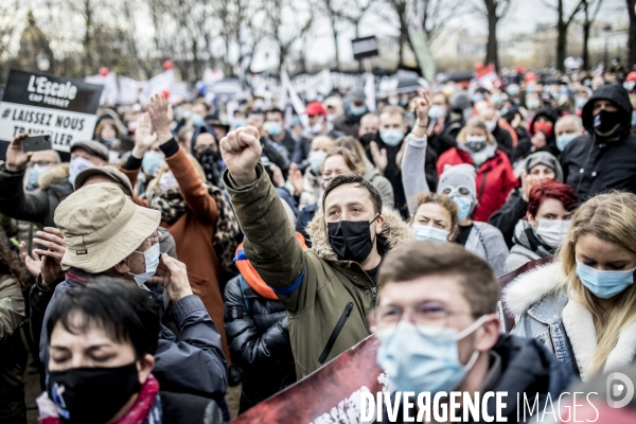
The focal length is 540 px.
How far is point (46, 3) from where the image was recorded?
26641 mm

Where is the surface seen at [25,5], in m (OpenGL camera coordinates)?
(-11.11, 7.85, -20.69)

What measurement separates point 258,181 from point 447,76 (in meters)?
26.1

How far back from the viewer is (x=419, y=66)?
1677 centimetres

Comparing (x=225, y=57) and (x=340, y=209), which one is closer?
(x=340, y=209)

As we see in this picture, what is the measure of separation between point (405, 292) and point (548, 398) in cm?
48

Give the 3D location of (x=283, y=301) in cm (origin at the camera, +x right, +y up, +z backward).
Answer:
(-16, -40, -245)

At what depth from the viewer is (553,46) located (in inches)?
2356

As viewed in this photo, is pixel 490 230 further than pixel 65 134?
No

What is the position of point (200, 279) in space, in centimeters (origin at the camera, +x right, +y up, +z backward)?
(-91, -53, -424)

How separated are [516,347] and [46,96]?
538 cm

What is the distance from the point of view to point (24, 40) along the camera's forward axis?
22047 mm

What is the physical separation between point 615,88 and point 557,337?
135 inches

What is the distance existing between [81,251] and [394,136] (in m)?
4.64

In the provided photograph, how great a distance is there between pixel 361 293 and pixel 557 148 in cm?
495

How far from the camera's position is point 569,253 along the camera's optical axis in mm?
2545

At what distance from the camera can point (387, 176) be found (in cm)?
637

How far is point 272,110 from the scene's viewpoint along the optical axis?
9602 mm

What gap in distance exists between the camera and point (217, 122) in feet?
26.2

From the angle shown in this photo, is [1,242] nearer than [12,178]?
Yes

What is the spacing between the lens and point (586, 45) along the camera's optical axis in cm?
2616

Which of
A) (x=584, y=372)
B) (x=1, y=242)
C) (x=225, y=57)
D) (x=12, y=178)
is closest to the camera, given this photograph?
(x=584, y=372)

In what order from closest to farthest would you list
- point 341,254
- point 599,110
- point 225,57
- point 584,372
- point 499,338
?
point 499,338 → point 584,372 → point 341,254 → point 599,110 → point 225,57
